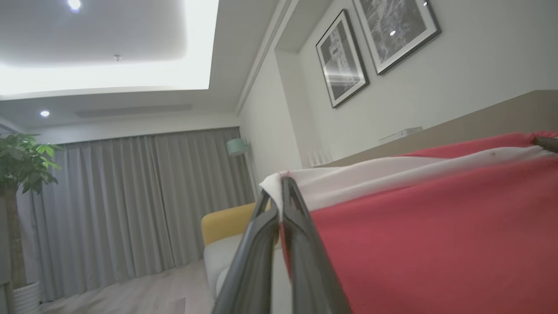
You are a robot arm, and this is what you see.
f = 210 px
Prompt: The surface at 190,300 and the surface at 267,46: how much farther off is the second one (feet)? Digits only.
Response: 1.4

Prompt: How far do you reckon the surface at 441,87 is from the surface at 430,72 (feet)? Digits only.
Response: 0.4

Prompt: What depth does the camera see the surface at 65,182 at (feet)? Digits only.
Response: 9.2

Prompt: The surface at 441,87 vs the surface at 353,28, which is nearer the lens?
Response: surface at 441,87

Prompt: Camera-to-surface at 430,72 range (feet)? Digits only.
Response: 3.8

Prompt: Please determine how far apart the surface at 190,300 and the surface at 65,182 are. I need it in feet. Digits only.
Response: 8.4

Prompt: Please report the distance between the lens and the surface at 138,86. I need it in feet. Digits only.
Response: 8.6

